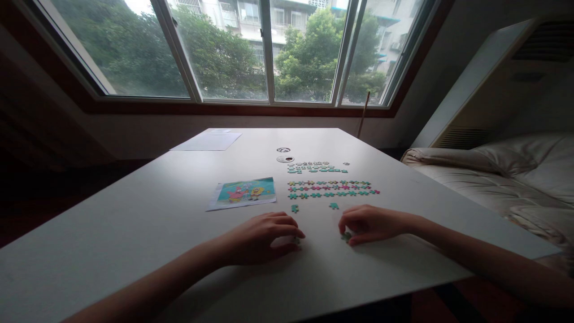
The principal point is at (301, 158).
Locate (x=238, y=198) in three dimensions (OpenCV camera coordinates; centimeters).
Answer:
(-15.1, 12.8, 33.1)

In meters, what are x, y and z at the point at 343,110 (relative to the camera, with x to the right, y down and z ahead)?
(0.481, -0.734, 1.597)

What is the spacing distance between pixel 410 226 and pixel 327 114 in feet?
5.205

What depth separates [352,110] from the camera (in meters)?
1.636

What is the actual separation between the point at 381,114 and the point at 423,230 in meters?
2.000

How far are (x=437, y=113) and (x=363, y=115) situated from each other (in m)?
0.738

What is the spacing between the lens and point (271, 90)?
137.1 centimetres

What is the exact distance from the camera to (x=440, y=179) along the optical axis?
1.057 meters

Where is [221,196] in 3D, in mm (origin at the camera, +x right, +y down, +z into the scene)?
(-195, 122, 336)

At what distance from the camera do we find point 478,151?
4.316ft

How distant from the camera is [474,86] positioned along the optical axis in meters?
1.188

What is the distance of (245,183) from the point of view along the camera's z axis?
385 millimetres

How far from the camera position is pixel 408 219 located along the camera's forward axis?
0.225 meters

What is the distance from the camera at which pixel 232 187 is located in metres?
0.369

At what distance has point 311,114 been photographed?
5.057 ft

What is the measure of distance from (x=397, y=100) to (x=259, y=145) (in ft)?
6.601

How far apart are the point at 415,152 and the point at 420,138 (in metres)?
0.545
